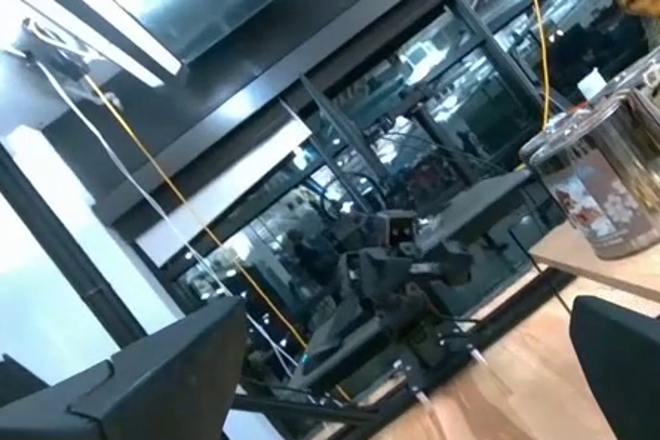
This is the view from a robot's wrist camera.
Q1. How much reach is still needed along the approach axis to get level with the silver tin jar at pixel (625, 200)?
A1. 21.3 cm

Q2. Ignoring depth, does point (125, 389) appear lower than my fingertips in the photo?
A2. Yes

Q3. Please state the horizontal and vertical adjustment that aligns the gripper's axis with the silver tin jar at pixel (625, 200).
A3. Right: 15.9 cm / down: 3.7 cm

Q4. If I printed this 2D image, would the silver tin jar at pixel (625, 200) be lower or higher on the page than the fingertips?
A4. Higher

